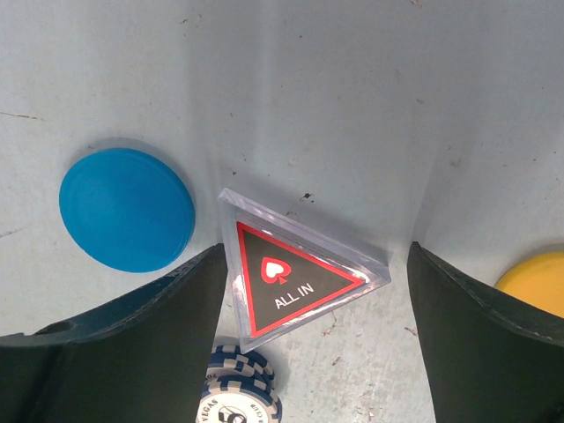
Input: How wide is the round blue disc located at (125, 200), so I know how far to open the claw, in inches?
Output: 1.9 inches
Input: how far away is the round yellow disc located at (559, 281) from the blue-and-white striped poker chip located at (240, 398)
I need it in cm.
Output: 14.0 centimeters
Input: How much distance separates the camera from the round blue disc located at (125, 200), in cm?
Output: 14.3 centimeters
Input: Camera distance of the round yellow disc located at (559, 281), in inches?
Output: 5.9 inches
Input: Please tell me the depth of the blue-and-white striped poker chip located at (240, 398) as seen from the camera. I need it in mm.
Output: 163 millimeters
